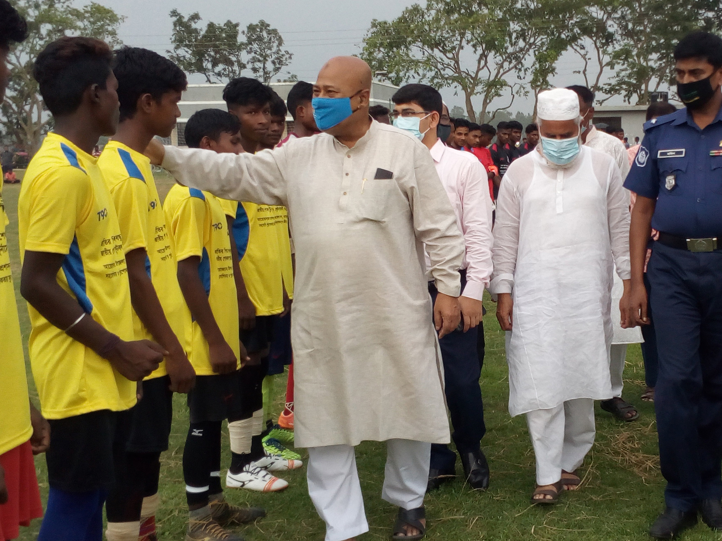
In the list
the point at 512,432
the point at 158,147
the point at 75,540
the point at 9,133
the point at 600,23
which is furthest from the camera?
the point at 9,133

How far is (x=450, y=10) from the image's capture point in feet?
112

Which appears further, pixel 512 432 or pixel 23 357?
pixel 512 432

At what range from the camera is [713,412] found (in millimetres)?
4226

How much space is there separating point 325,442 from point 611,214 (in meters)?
1.99

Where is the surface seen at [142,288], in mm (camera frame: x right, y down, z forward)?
(-753, 65, 3237)

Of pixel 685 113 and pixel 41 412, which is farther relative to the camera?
pixel 685 113

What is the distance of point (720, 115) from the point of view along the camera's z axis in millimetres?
4142

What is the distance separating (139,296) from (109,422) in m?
0.47

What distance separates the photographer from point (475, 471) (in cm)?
495

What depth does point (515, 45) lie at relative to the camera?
3479 centimetres

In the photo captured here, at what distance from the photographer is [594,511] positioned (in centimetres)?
446

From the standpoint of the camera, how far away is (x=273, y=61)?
58.7m

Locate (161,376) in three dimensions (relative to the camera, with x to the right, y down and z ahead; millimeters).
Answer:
(-769, 415, 3595)

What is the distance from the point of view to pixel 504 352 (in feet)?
27.3

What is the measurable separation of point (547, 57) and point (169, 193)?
31.9 m

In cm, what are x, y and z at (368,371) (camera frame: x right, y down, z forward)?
(4, 45, 404)

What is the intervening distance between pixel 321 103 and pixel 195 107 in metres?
42.4

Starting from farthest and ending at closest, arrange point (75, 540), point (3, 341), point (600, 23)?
point (600, 23)
point (75, 540)
point (3, 341)

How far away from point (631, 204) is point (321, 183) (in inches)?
84.0

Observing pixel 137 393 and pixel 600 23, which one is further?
pixel 600 23

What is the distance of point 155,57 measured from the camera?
11.8 ft

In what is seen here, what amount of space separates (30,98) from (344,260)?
50403 millimetres
